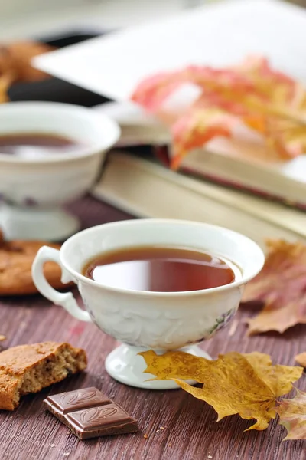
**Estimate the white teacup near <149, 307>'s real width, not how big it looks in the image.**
about 0.104 m

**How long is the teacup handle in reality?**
about 0.041 m

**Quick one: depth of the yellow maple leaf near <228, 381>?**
about 0.542 m

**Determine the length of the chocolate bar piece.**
about 0.045 m

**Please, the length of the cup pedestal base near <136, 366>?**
about 0.051 m

